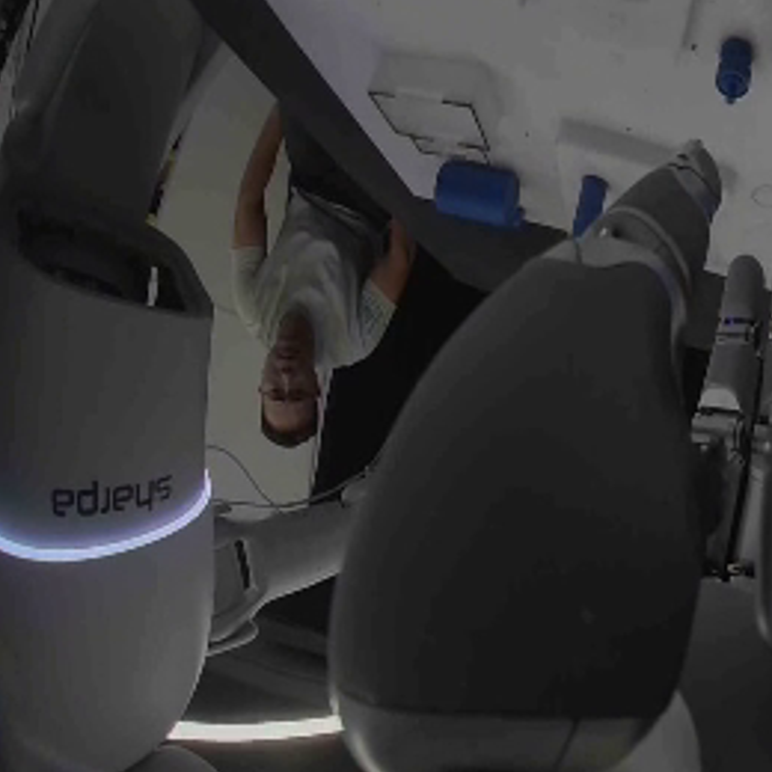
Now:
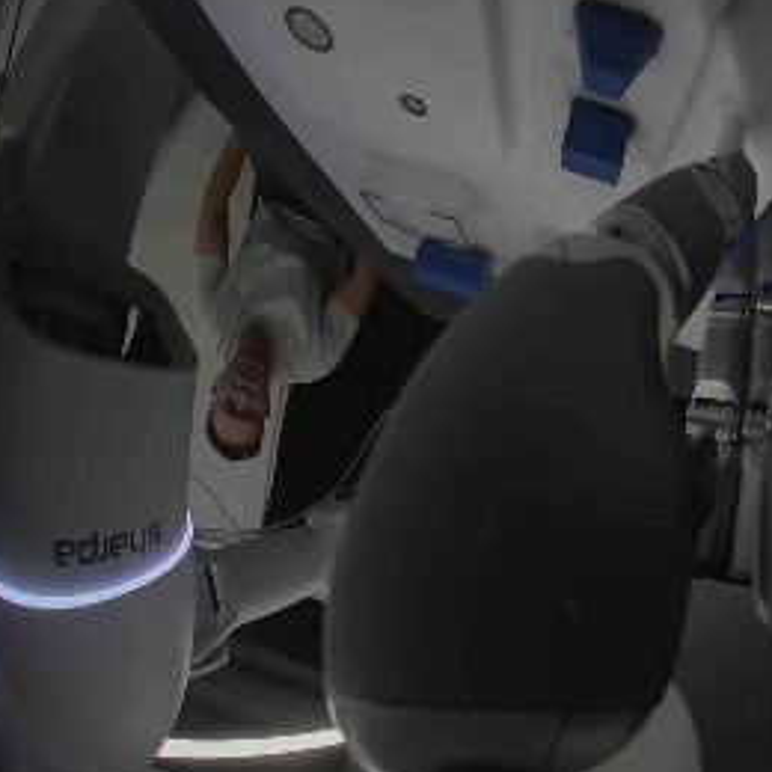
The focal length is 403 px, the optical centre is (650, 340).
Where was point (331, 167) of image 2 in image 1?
[343, 87]
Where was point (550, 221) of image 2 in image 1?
[577, 104]
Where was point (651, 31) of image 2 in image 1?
out of view
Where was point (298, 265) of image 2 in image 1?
[335, 250]
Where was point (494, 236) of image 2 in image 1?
[518, 145]
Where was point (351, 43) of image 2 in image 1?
out of view
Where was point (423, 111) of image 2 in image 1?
out of view
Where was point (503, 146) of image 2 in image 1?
out of view
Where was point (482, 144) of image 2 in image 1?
out of view
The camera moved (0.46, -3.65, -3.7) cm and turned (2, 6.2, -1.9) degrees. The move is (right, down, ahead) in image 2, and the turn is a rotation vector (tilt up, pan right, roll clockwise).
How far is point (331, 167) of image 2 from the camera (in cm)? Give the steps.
Match in image 1: (343, 87)
Lens distortion: too large to triangulate
Estimated depth ≈ 21.4 cm
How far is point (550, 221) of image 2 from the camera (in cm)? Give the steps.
Match in image 1: (577, 104)
Lens distortion: too large to triangulate
Estimated depth ≈ 22.8 cm
